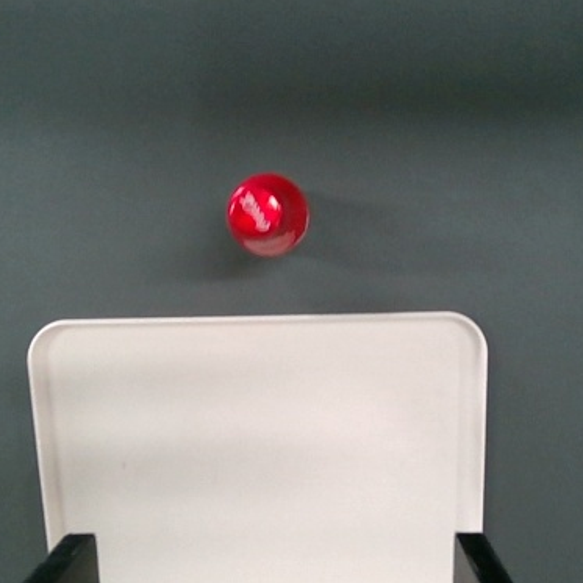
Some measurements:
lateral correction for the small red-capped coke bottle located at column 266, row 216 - Left
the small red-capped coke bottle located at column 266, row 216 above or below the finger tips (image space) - Above
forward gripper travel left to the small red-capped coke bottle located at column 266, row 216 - 0.173 meters
